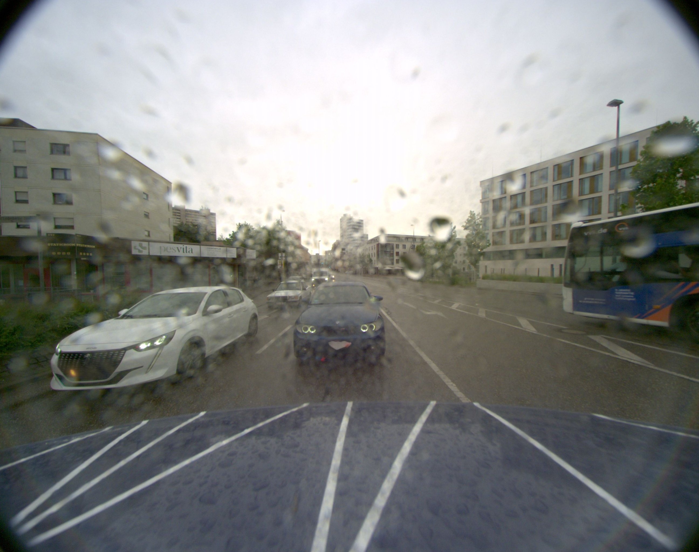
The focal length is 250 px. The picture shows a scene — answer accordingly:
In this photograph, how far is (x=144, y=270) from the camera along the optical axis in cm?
1639

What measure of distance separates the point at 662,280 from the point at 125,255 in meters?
22.1

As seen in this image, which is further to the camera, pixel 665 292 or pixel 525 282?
pixel 525 282

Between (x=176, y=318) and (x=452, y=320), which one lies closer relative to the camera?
(x=176, y=318)

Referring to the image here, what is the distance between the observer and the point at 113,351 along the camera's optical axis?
10.8 feet

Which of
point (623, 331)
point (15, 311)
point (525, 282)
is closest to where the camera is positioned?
point (15, 311)

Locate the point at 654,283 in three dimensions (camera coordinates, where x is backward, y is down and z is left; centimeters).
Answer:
(-526, 11, -651)

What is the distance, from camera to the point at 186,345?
390 centimetres

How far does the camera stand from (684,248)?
4907 millimetres

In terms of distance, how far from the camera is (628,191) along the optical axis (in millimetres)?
11636

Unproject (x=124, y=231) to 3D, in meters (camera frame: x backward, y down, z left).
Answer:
(-31.55, -6.07, 29.02)

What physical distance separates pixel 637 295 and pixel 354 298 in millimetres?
6456

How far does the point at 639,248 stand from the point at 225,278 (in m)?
25.9

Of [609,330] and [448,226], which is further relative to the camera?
[448,226]

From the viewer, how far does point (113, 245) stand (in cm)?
1424

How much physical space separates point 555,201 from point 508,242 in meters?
9.32

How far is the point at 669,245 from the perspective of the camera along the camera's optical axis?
5.14 meters

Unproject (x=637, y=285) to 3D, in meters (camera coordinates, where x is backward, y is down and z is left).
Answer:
(-5.81, 0.17, -6.80)

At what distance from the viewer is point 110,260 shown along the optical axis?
1523 cm

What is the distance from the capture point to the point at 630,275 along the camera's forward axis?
6.03 metres

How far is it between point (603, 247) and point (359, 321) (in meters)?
6.63

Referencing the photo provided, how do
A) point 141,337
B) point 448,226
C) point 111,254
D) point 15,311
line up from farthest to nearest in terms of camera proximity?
point 448,226
point 111,254
point 15,311
point 141,337

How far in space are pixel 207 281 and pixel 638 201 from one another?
2652 centimetres
